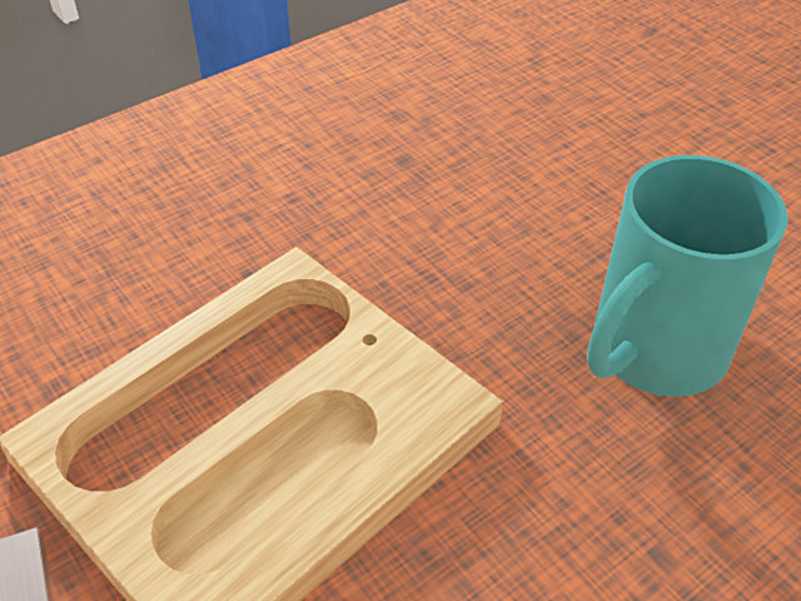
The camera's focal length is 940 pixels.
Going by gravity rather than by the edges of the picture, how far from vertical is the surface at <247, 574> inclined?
90 deg
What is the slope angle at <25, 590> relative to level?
0 deg
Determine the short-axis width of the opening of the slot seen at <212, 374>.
4.9 cm
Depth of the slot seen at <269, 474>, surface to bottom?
1.3 cm
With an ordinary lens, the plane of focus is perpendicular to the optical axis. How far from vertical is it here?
47 deg
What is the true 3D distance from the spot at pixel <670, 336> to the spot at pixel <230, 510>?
22.0 cm
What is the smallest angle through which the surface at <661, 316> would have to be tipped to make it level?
90 deg
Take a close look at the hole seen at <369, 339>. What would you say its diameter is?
0.8 cm
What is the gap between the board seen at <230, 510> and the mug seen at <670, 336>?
4.4 cm
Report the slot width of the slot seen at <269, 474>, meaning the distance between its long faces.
4.4 cm
